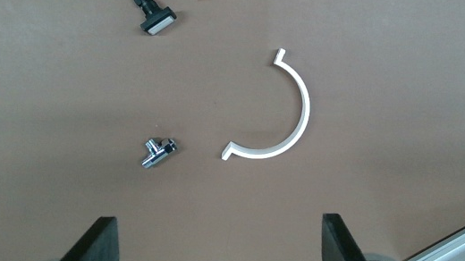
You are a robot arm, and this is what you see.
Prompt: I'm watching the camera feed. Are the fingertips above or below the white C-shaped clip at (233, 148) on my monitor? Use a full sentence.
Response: The fingertips appear below the white C-shaped clip at (233, 148) in the shot.

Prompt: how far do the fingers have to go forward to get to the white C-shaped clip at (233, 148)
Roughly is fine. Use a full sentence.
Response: Looking down the gripper's axis, the fingertips are behind the white C-shaped clip at (233, 148) by 0.38 meters.

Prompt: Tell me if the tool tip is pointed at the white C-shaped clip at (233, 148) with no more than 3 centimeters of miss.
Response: no

